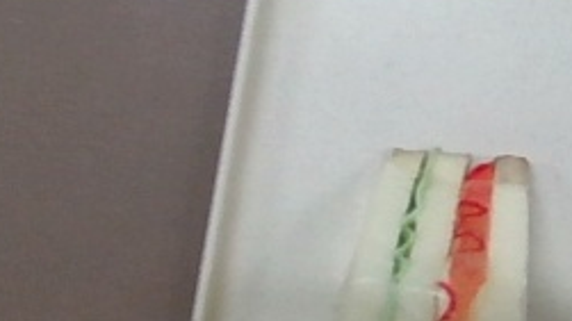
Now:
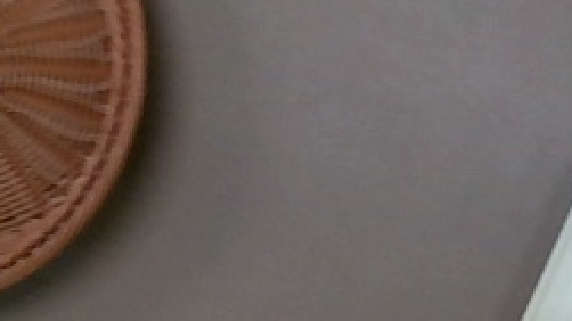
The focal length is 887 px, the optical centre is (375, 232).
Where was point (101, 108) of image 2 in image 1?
out of view
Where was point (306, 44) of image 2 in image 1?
out of view
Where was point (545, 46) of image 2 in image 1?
out of view
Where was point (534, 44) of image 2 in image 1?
out of view
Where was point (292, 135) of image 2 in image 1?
out of view
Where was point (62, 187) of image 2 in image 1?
out of view
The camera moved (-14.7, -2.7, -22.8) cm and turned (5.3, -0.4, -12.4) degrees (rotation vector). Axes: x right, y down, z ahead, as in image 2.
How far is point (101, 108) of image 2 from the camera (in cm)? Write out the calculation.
Match in image 1: out of view, so can't triangulate
Estimated depth ≈ 55.1 cm
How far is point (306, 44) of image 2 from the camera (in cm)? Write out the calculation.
Match in image 1: out of view, so can't triangulate
Estimated depth ≈ 54.9 cm
